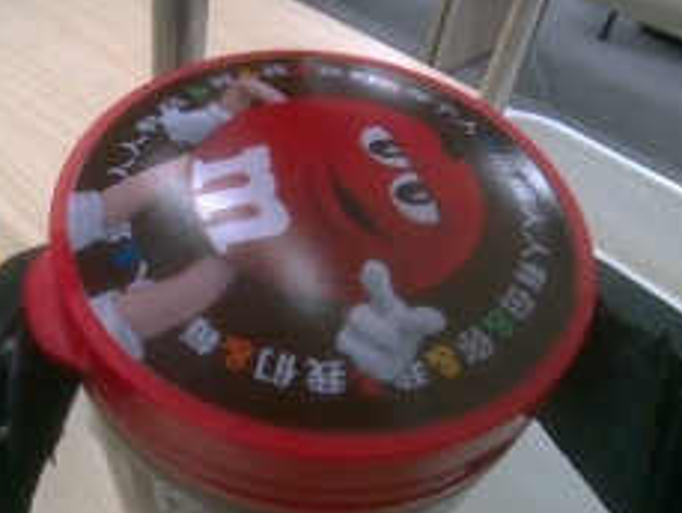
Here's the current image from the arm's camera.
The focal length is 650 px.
1. camera to pixel 90,493 distance pls
21.5 cm.
2. Tell me the distance from the viewpoint to pixel 379,311.
7.2 cm.
3. Is pixel 591,392 out past 16 cm from the camera?
No.
4. What's the camera's distance to pixel 105,105?
37.9 cm.
